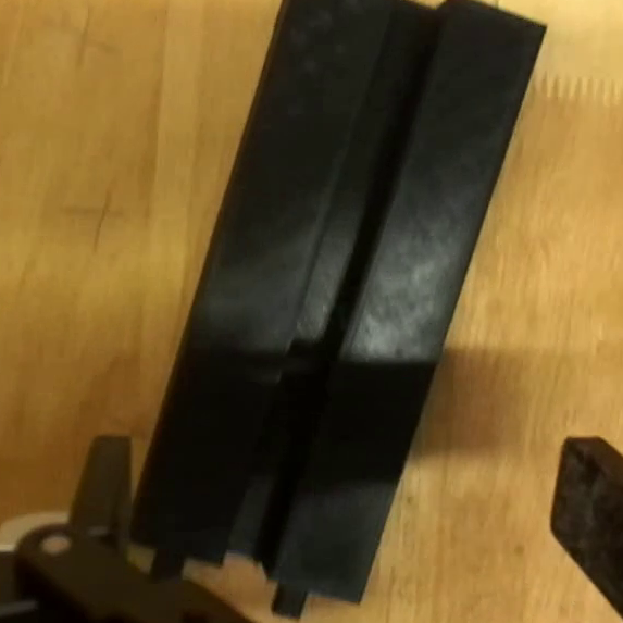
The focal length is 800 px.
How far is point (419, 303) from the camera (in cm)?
19.7
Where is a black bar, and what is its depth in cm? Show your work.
Pixel: (489, 40)
Edge pixels: (316, 591), (495, 8)
Span in pixels = sqrt((495 - 316)^2 + (591 - 8)^2) = 610 px
Real span ≈ 14.9 cm
Depth = focal length * real span / span in pixels = 800 * 14.9 / 610 = 19.5 cm
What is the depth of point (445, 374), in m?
0.218
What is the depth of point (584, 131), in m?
0.213
